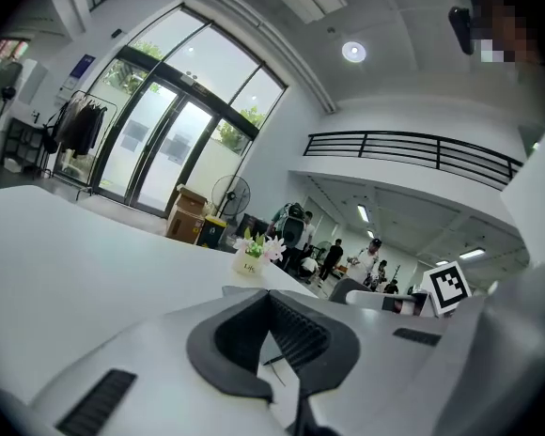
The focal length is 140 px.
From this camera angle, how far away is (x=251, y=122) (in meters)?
3.00

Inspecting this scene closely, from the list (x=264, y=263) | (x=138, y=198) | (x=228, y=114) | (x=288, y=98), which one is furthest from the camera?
(x=288, y=98)

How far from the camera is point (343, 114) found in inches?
131.41

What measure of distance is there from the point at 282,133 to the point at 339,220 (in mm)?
4344

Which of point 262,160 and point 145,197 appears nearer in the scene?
point 145,197

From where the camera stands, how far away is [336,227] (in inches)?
243.42

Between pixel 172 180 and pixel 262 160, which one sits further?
pixel 262 160

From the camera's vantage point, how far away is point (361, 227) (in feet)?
18.75

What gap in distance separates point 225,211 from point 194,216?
33.99 inches

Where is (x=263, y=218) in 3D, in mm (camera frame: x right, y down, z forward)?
(-227, 11, 3601)

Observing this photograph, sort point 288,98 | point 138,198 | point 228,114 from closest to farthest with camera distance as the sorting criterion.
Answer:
1. point 138,198
2. point 228,114
3. point 288,98

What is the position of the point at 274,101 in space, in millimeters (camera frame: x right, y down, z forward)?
(82, -3082, 3155)

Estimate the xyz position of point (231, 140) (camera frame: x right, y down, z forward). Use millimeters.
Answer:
(-894, -1730, 2876)

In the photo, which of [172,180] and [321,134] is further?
[321,134]

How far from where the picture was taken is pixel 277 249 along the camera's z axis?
0.50 meters

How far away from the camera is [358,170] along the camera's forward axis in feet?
8.03

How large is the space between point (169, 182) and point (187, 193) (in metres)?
0.61

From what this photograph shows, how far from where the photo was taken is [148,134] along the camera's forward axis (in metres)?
1.85

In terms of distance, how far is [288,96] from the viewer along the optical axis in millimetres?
3037

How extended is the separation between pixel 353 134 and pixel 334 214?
3.43m

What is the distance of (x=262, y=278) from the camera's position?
0.55m

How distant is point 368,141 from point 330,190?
6.227ft

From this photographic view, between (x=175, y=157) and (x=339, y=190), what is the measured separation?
13.649ft
